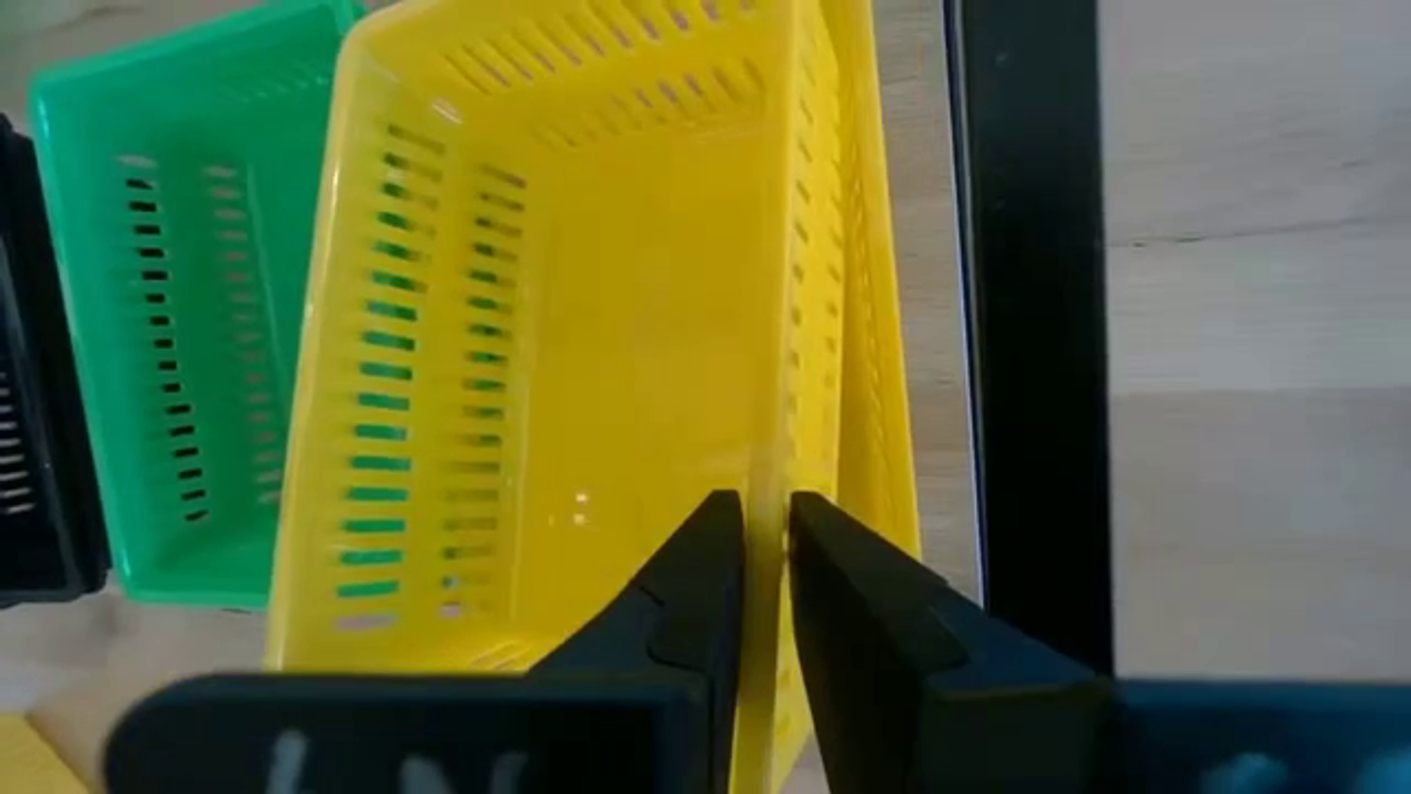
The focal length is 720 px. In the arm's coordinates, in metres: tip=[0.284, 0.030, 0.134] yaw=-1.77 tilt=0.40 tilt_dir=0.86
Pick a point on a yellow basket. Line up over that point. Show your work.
Yellow basket: at (585, 155)
Spot straight below the gripper: (881, 384)
Error right in the image ≈ -0.077 m
Error up in the image ≈ 0.069 m
Image right, in the arm's axes = (cos(yaw), sin(yaw)) = (cos(-1.77), sin(-1.77)) = (-0.198, -0.980)
Image up, in the arm's axes = (-sin(yaw), cos(yaw)) = (0.980, -0.198)
Move = error right × image right + error up × image up = -0.077 × (-0.198, -0.980) + 0.069 × (0.980, -0.198) = (0.083, 0.062) m
Target = tip + move = (0.284, 0.030) + (0.083, 0.062) = (0.367, 0.092) m
Length of the move = √(0.083² + 0.062²) = 0.104 m
Lined up before the move (within 0.02 m)? 0.104 ≥ 0.02, so no
